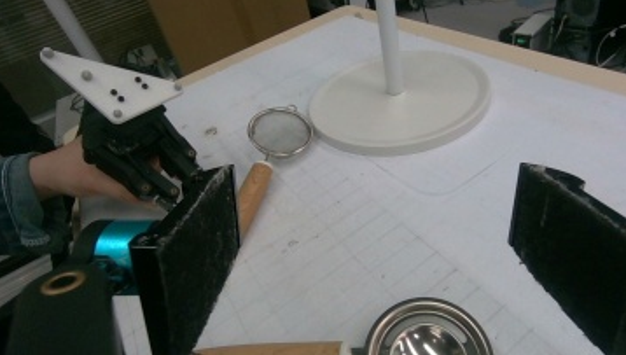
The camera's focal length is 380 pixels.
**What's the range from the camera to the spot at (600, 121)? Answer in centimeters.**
33.0 cm

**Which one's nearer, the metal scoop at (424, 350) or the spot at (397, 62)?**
the metal scoop at (424, 350)

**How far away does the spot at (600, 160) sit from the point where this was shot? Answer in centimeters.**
29.8 cm

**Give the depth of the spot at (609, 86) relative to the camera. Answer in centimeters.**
37.1 cm

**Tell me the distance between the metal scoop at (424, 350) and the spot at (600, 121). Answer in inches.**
10.8 in

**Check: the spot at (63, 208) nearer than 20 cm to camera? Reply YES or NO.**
NO

